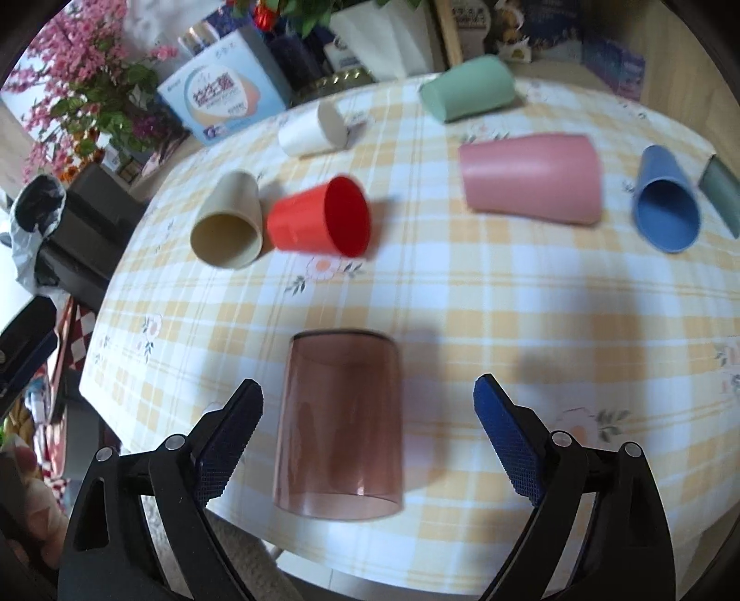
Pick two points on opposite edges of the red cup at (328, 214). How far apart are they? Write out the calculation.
Physical size ≈ 8.1 cm
Opposite edges: (271, 209), (370, 218)
Apparent size = sqrt((370 - 271)^2 + (218 - 209)^2) = 99 px
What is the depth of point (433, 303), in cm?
19.4
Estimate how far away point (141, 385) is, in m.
0.256
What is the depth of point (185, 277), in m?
0.302
